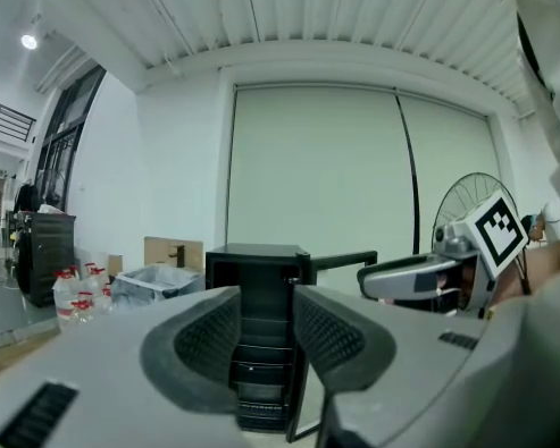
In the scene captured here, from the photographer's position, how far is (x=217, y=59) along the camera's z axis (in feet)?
3.821

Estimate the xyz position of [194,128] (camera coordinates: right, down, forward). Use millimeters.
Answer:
(-752, -840, 1262)

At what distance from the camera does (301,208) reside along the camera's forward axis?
1424mm

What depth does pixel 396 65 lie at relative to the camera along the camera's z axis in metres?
1.151

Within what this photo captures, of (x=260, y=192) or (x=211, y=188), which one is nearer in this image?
(x=211, y=188)

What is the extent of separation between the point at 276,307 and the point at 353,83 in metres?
2.131

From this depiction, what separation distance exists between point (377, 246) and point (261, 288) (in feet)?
3.518

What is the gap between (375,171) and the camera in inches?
55.03

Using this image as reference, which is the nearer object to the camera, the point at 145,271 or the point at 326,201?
the point at 145,271

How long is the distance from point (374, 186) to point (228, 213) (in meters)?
1.304

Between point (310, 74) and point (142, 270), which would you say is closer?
point (142, 270)

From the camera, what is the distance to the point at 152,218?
126.9cm

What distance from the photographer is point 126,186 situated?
1283mm

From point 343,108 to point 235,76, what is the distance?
3.746ft

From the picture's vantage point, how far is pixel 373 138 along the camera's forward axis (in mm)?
1397

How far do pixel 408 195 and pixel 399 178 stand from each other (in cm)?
17.8

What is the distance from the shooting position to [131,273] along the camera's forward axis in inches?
34.53

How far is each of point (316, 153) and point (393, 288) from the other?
144.8cm

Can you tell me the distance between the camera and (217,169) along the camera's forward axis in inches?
49.09

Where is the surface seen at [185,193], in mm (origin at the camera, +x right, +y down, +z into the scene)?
(-770, -240, 1258)

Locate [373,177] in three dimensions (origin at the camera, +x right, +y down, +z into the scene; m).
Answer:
(0.835, -0.396, 1.399)
